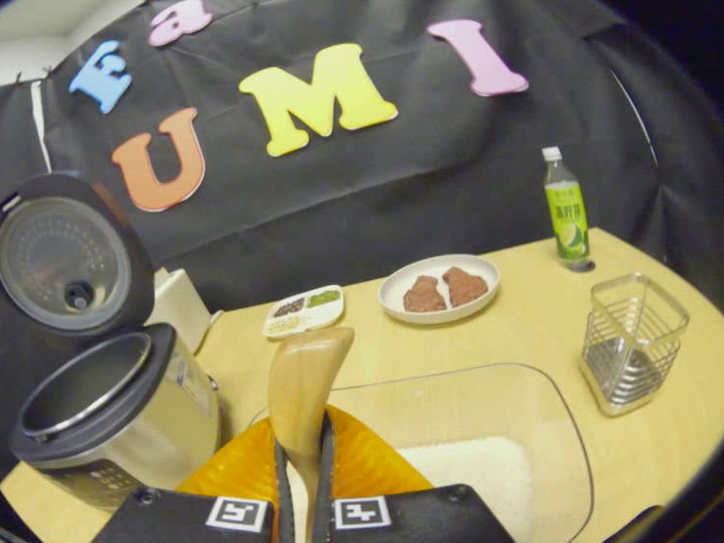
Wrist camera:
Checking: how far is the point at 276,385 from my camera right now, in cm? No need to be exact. 10 centimeters
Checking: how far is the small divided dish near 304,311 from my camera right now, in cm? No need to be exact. 61 centimeters
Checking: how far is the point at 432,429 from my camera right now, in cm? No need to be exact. 27 centimeters
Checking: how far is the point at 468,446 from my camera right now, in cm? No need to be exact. 23 centimeters
